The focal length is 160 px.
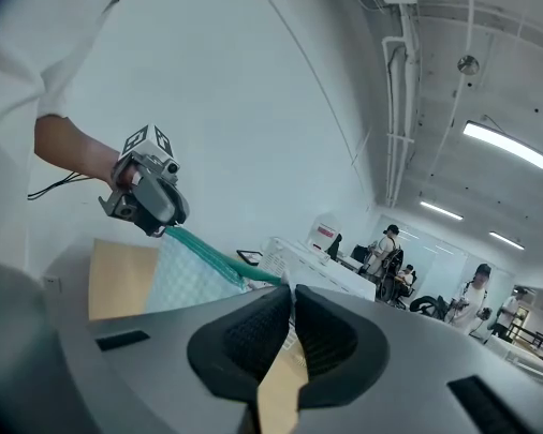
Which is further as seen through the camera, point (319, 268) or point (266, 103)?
point (266, 103)

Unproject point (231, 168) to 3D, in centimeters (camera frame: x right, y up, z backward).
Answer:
(-23.3, 27.2, -89.6)

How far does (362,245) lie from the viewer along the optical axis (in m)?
4.925

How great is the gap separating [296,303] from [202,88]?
0.871 m

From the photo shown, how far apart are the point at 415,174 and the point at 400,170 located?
206.6cm

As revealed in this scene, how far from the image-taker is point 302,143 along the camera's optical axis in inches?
46.95

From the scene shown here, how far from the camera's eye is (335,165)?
1.727 meters

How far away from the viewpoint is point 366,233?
489.6 cm

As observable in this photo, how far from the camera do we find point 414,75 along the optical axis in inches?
34.82

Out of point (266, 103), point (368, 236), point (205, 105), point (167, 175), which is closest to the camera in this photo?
point (167, 175)

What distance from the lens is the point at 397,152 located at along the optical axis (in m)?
2.249

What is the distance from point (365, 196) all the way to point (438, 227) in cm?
307.6

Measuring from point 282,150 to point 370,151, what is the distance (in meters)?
2.257

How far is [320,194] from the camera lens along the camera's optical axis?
174.8 centimetres

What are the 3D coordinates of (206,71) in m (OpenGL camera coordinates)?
(-0.316, 0.647, -0.557)

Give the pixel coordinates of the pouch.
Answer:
(189, 268)

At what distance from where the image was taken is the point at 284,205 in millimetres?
1388

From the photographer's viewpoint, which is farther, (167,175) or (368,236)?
(368,236)
